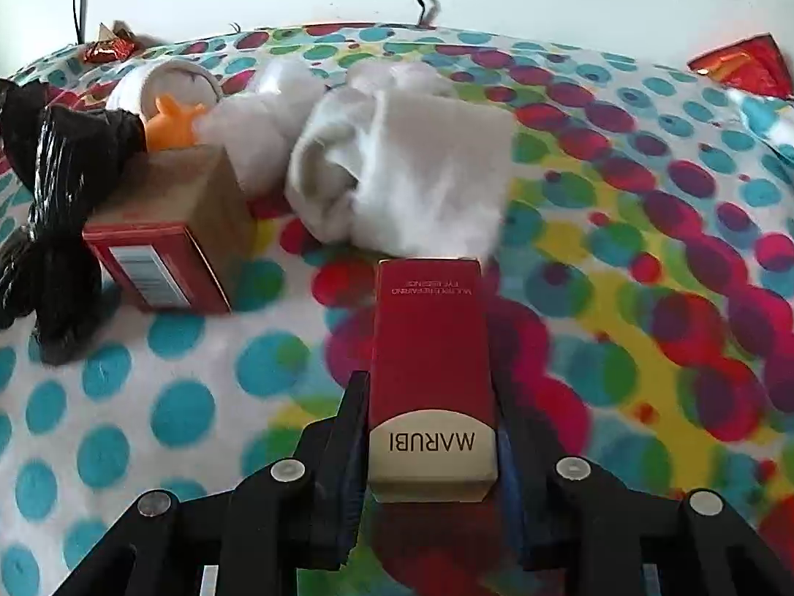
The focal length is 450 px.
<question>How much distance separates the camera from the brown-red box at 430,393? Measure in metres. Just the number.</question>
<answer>0.100</answer>
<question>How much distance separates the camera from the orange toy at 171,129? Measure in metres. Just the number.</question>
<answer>0.153</answer>
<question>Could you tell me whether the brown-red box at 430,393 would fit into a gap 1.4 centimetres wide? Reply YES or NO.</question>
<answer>NO</answer>
